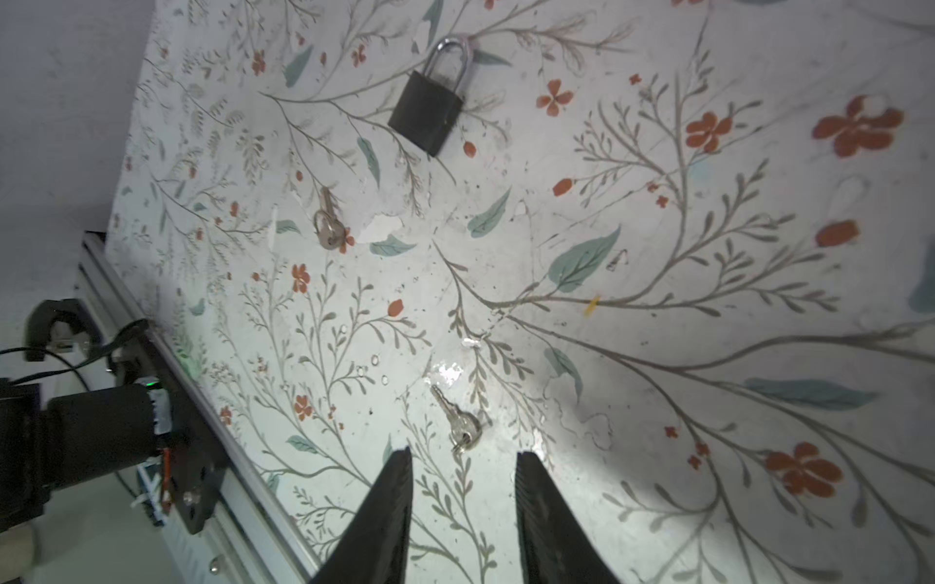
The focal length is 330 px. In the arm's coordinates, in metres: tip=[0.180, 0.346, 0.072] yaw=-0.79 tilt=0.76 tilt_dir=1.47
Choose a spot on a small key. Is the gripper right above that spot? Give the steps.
Small key: pixel (465, 427)
Going straight down, the gripper lands at: (525, 420)
Offset right in the image ≈ -0.030 m
Offset up in the image ≈ -0.006 m
Image right, in the arm's axes = (cos(yaw), sin(yaw)) = (cos(-0.79), sin(-0.79)) = (0.704, -0.710)
Image up, in the arm's axes = (-sin(yaw), cos(yaw)) = (0.710, 0.704)
Move = offset right × image right + offset up × image up = -0.030 × (0.704, -0.710) + (-0.006) × (0.710, 0.704) = (-0.025, 0.017) m
New position = tip + move = (0.180, 0.346) + (-0.025, 0.017) = (0.155, 0.363) m
Length of the move = √((-0.025)² + 0.017²) = 0.030 m
Lined up (within 0.02 m)? 0.030 ≥ 0.02, so no
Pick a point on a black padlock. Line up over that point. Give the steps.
Black padlock: pixel (430, 104)
Going straight down, the gripper lands at: (525, 420)
Offset right in the image ≈ -0.037 m
Offset up in the image ≈ 0.136 m
Image right, in the arm's axes = (cos(yaw), sin(yaw)) = (cos(-0.79), sin(-0.79)) = (0.704, -0.710)
Image up, in the arm's axes = (-sin(yaw), cos(yaw)) = (0.710, 0.704)
Move = offset right × image right + offset up × image up = -0.037 × (0.704, -0.710) + 0.136 × (0.710, 0.704) = (0.071, 0.122) m
New position = tip + move = (0.180, 0.346) + (0.071, 0.122) = (0.251, 0.468) m
Length of the move = √(0.071² + 0.122²) = 0.141 m
Lined up before the move (within 0.02 m)? 0.141 ≥ 0.02, so no
